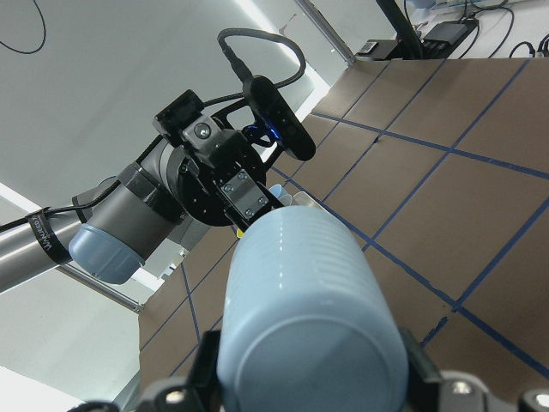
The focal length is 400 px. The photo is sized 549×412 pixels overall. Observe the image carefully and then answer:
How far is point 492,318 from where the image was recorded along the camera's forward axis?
1.753 feet

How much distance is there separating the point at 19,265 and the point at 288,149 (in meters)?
0.374

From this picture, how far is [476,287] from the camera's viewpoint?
0.578m

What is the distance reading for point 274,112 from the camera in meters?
0.328

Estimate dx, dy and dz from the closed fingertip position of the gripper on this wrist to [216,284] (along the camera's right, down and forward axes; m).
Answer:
(-0.187, 0.173, 1.011)

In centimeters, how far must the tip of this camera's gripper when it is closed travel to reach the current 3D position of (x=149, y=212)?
29.8

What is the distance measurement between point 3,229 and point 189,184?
0.331 meters

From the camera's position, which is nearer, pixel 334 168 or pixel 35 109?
pixel 334 168

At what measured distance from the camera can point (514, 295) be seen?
53.1 centimetres

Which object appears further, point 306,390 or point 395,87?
point 395,87

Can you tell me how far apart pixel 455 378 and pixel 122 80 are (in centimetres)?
200.8

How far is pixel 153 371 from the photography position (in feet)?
3.756

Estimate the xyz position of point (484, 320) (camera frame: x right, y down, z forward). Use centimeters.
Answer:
(28.3, 15.6, 54.2)

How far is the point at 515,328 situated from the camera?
1.659 feet

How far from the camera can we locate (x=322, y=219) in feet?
0.601

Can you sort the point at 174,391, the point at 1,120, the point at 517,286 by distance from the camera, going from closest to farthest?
the point at 174,391 → the point at 517,286 → the point at 1,120

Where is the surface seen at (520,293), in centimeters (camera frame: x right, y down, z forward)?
(32.3, 11.5, 52.7)

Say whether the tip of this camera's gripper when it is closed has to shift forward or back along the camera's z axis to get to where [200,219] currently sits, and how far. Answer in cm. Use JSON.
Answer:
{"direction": "forward", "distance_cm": 16.8}

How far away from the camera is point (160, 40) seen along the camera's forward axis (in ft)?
6.120

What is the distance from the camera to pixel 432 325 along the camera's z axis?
0.593 m

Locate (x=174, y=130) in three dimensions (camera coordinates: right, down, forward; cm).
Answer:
(-6.8, -5.1, 26.6)

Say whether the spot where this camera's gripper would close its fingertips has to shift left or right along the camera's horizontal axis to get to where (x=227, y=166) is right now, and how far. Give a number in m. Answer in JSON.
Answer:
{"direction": "left", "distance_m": 0.046}

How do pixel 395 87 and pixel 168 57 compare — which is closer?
pixel 395 87

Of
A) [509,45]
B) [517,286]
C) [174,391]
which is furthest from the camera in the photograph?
[509,45]

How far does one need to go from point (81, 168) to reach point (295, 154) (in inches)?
72.13

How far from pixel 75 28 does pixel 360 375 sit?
2.004 m

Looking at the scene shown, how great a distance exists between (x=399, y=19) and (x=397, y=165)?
1.642 ft
